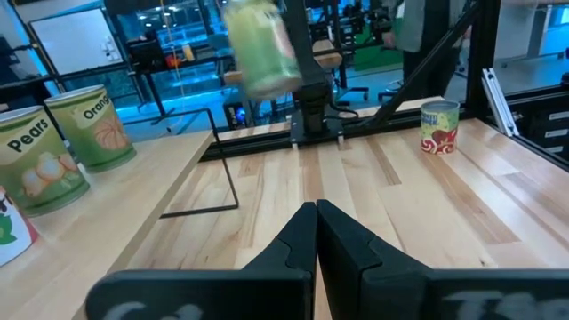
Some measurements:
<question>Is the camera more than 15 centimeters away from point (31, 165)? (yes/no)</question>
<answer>Yes</answer>
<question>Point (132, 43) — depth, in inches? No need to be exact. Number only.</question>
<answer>142</answer>
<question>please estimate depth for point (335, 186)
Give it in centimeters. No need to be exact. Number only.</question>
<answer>51</answer>
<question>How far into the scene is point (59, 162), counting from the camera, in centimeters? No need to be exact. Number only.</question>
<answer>30</answer>
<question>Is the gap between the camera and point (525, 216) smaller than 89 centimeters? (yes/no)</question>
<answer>Yes</answer>
